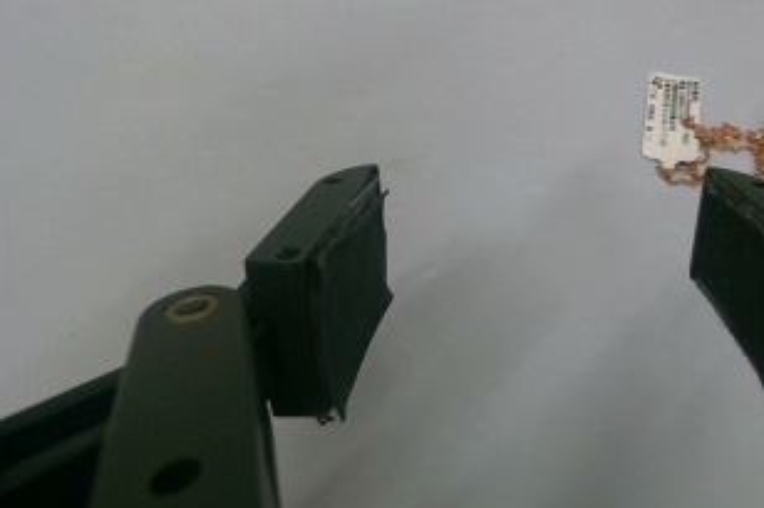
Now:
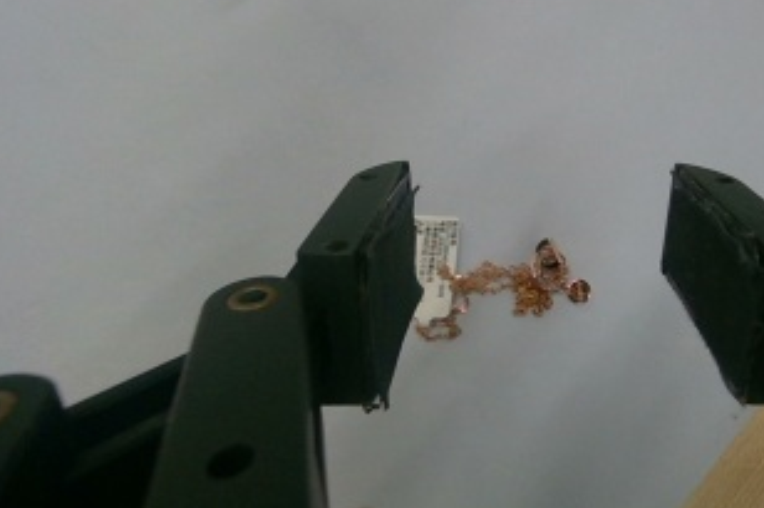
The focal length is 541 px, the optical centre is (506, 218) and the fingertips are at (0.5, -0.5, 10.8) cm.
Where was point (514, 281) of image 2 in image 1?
[753, 144]
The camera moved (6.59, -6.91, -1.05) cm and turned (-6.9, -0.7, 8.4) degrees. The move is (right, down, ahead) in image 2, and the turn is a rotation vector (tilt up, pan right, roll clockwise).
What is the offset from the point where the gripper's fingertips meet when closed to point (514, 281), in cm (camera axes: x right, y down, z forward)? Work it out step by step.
Match in image 1: (753, 144)
Lens distortion: small
Without the rotation = (753, 144) rotated by (6.9, 0.7, -8.4) degrees = (749, 38)
Parallax in y = 38 - 281 = -243 px
Pixels from centre = 38 - 218 = -180 px
Depth = (focal length · move down - pixels from centre · move ahead) / parallax = (541 · (-6.91) - (-180) · (-1.05)) / (-243) = (-3738.31 - 189) / (-243) = -3927.31 / (-243) = 16.2 cm
Right of the camera = (x - centre x) · depth / focal length = (514 - 506) · 16.2 / 541 = 0.2 cm
Down from the camera = (y - centre y) · depth / focal length = (281 - 218) · 16.2 / 541 = 1.9 cm
Offset = (right, down, depth) - fingertips = (0.2, 1.9, 16.2) - (0.5, -0.5, 10.8) = (-0.3, 2.4, 5.4) cm
Between the fingers? no
